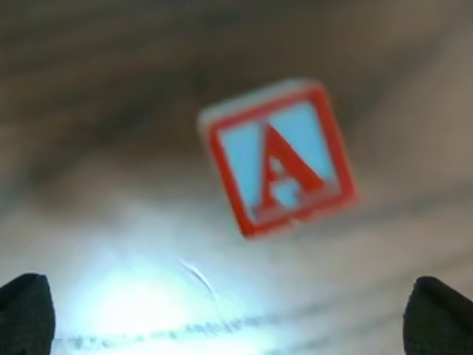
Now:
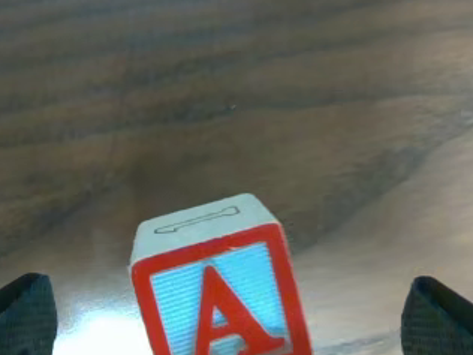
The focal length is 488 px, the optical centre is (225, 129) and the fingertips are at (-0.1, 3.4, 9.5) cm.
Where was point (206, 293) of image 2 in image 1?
[266, 146]
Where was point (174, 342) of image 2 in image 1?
[243, 186]
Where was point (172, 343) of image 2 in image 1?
[241, 187]
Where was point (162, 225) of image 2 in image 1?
[221, 105]
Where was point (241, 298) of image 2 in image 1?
[295, 149]
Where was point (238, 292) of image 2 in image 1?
[293, 145]
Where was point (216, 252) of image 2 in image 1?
[272, 112]
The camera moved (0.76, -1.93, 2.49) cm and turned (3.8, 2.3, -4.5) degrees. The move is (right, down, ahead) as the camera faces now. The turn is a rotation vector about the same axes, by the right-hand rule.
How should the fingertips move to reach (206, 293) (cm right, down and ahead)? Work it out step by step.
Match in image 1: (266, 146)
Lens distortion: small
Corrected for the turn = (266, 146) rotated by (-3.8, -2.3, 4.5) degrees = (244, 181)
Disparity in y = 181 - 293 = -112 px
Pixels from centre = 181 - 129 = 52 px
Depth = (focal length * move down - pixels from centre * move ahead) / disparity = (488 * (-1.93) - 52 * 2.49) / (-112) = (-941.84 - 129.48) / (-112) = -1071.32 / (-112) = 9.6 cm
Right of the camera = (x - centre x) * depth / focal length = (206 - 225) * 9.6 / 488 = -0.4 cm
Down from the camera = (y - centre y) * depth / focal length = (293 - 129) * 9.6 / 488 = 3.2 cm
Offset = (right, down, depth) - fingertips = (-0.4, 3.2, 9.6) - (-0.1, 3.4, 9.5) = (-0.3, -0.2, 0.1) cm
If I closed now, would that point be between the fingertips? yes
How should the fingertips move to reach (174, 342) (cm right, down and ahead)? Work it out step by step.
Match in image 1: (243, 186)
Lens distortion: small
Corrected for the turn = (243, 186) rotated by (-3.8, -2.3, 4.5) degrees = (218, 220)
Disparity in y = 220 - 342 = -122 px
Pixels from centre = 220 - 129 = 91 px
Depth = (focal length * move down - pixels from centre * move ahead) / disparity = (488 * (-1.93) - 91 * 2.49) / (-122) = (-941.84 - 226.59) / (-122) = -1168.43 / (-122) = 9.6 cm
Right of the camera = (x - centre x) * depth / focal length = (174 - 225) * 9.6 / 488 = -1.0 cm
Down from the camera = (y - centre y) * depth / focal length = (342 - 129) * 9.6 / 488 = 4.2 cm
Offset = (right, down, depth) - fingertips = (-1.0, 4.2, 9.6) - (-0.1, 3.4, 9.5) = (-0.9, 0.8, 0.1) cm
If I closed now, would that point be between the fingertips? yes
